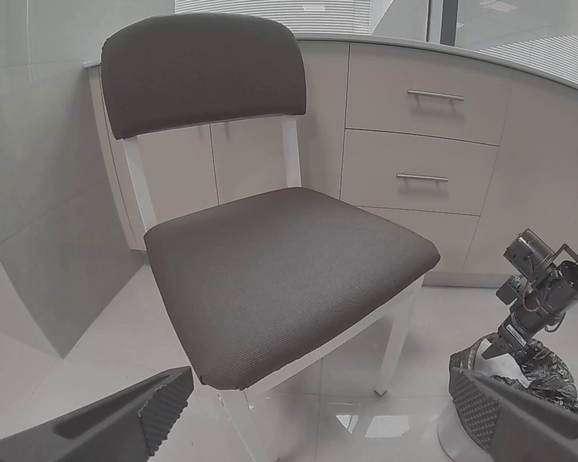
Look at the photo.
Q: I wonder if the spot at pixel (481,89) is further away from the camera than the spot at pixel (105,319). Reply YES or NO.
A: NO
Q: Depth comparison between the spot at pixel (89,234) and the spot at pixel (276,316): which is farther?
A: The spot at pixel (89,234)
Q: how far is the spot at pixel (481,89) from the spot at pixel (89,234) in real life
[mm]
A: Approx. 1240mm
Q: the depth at the spot at pixel (174,320), in mm?
A: Approx. 274mm
Q: Let me know the depth of the spot at pixel (172,227). [mm]
A: Approx. 469mm
Q: does the spot at pixel (519,196) exceed 470mm in distance from the camera
Reply YES or NO.
A: YES
